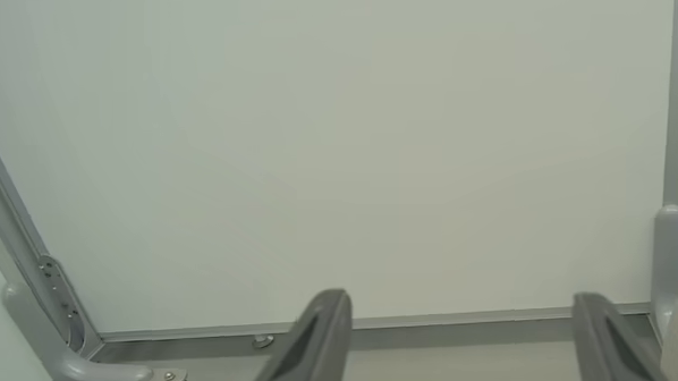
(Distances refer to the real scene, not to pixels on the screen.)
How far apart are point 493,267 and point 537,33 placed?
317 mm

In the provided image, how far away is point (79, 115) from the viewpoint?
2.745 feet

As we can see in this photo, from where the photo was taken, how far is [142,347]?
1.04m

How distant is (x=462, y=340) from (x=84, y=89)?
0.65m

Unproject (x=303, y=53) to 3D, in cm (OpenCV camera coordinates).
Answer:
(-4.0, -16.5, 72.5)

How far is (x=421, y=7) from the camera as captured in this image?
0.67 meters

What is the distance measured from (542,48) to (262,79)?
34.8cm

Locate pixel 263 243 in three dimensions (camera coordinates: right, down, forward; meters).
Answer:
(-0.108, 0.079, 0.847)

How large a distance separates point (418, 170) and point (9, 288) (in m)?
0.58

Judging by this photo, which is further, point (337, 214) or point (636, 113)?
point (337, 214)

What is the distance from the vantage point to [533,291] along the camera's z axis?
766 mm

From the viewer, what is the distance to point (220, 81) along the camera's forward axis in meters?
0.77

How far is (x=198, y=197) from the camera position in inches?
33.23

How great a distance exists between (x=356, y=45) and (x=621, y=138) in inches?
13.60

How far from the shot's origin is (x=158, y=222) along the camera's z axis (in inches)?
34.55

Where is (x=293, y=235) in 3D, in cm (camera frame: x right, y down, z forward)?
(-6.4, 6.7, 83.0)

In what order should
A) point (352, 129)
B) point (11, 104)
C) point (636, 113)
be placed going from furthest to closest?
point (11, 104), point (352, 129), point (636, 113)

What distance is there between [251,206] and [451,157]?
0.973ft

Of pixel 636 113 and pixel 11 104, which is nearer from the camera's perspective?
pixel 636 113

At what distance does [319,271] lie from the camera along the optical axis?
84.4cm

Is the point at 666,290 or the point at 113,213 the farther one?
the point at 113,213

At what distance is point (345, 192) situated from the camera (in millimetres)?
781

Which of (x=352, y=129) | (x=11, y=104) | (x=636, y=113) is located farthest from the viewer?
(x=11, y=104)
